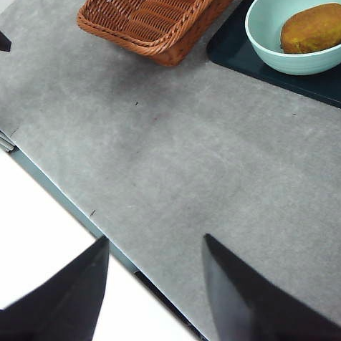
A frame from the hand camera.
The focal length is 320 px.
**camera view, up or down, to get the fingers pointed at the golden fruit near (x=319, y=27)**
Up.

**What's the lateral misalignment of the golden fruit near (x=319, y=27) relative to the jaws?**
Right by 6.4 inches.

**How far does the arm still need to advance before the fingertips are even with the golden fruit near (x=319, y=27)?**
9.5 inches.

